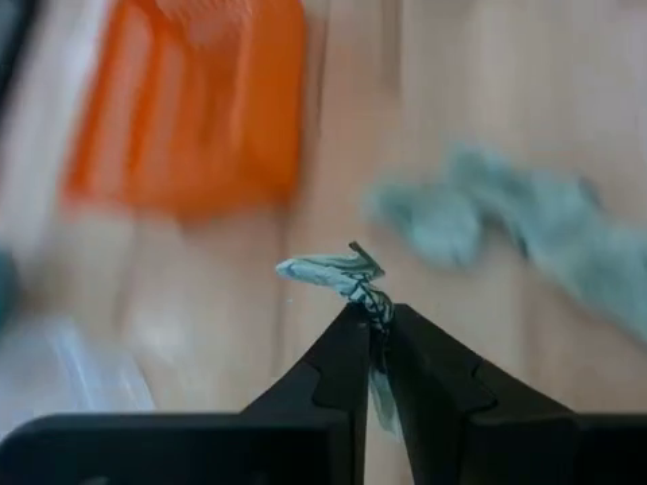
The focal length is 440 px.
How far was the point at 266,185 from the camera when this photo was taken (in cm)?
18.2

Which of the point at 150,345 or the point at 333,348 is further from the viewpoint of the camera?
the point at 150,345

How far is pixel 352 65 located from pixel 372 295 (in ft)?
0.551

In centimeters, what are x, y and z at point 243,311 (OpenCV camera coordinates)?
(-3.8, 3.3, 21.1)

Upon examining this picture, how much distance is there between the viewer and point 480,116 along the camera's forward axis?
0.597 feet

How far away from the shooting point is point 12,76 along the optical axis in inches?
17.52

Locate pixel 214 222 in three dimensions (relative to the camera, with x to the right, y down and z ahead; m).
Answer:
(-0.058, -0.010, 0.238)

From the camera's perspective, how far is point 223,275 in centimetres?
22.5

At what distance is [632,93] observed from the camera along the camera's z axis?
154 millimetres

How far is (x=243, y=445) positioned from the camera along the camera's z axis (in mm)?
35

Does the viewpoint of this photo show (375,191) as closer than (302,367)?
No

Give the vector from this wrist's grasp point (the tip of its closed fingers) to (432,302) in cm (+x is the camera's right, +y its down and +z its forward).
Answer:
(2.8, 0.3, 5.7)

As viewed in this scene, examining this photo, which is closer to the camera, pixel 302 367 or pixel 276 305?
pixel 302 367

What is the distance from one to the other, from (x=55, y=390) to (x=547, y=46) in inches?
12.39

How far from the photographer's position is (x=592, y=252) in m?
0.140

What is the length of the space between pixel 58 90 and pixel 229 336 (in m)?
0.325

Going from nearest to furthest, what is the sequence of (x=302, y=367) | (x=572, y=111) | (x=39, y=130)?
1. (x=302, y=367)
2. (x=572, y=111)
3. (x=39, y=130)

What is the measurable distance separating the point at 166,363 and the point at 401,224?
139mm

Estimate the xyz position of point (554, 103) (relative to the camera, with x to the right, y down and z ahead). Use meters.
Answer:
(0.091, -0.055, 0.168)

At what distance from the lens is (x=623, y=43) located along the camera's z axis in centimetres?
16.2

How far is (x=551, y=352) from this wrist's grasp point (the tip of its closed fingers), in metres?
0.071

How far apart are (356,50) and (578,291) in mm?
164

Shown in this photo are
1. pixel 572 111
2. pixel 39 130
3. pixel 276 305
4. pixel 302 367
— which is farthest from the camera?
pixel 39 130

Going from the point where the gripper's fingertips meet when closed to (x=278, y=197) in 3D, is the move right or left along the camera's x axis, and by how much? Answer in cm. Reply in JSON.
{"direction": "left", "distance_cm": 3.4}

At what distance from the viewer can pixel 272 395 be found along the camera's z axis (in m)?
0.064

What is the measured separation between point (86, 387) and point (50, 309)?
74 mm

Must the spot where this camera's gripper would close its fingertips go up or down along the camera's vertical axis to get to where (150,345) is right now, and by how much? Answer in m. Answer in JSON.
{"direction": "down", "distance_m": 0.035}
